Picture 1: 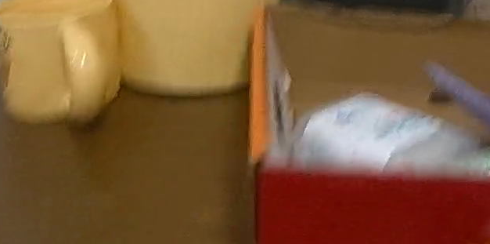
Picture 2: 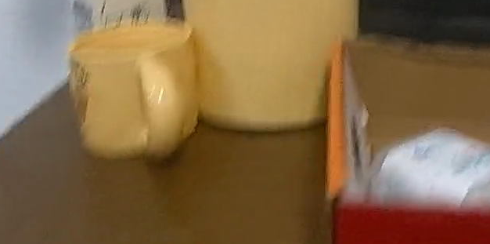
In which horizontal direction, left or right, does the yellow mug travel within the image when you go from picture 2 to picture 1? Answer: left
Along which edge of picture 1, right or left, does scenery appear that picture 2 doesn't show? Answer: right
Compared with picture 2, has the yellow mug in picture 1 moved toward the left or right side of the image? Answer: left
